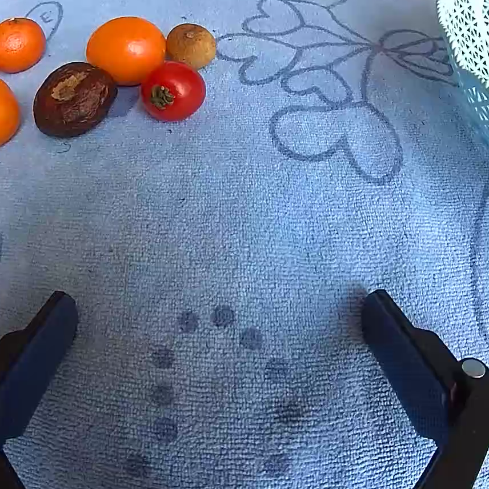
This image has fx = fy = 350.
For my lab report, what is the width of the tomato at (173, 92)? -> 2.7 centimeters
